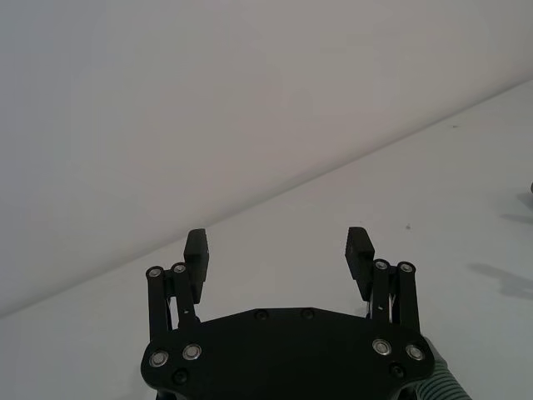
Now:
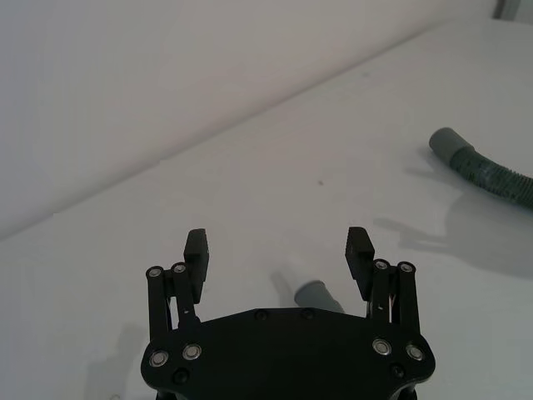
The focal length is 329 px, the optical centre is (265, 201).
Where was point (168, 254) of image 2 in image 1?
[256, 289]
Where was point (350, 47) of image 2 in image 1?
[433, 103]
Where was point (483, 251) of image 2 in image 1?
out of view
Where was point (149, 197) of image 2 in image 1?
[241, 239]
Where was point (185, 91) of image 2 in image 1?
[276, 147]
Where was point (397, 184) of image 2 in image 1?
[492, 230]
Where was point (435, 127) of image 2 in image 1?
out of view
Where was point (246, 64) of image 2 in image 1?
[331, 122]
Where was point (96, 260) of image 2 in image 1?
hidden
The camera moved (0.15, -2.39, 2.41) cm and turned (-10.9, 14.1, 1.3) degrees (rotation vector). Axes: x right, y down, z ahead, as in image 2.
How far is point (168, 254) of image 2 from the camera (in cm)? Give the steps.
Match in image 1: (256, 289)
Lens distortion: small
Corrected for the turn = (256, 289) rotated by (10.9, -14.1, -1.3) degrees = (175, 227)
Parallax in y = 227 - 254 = -27 px
Pixels from centre = 227 - 201 = 26 px
Depth = (focal length * move down - pixels from centre * move ahead) / parallax = (329 * (-2.39) - 26 * 2.41) / (-27) = (-786.31 - 62.66) / (-27) = -848.97 / (-27) = 31.4 cm
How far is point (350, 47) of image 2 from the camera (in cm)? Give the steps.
Match in image 1: (433, 103)
Lens distortion: small
Corrected for the turn = (433, 103) rotated by (10.9, -14.1, -1.3) degrees = (346, 39)
Parallax in y = 39 - 47 = -8 px, too small to triangulate
Estimated depth ≈ 55.9 cm
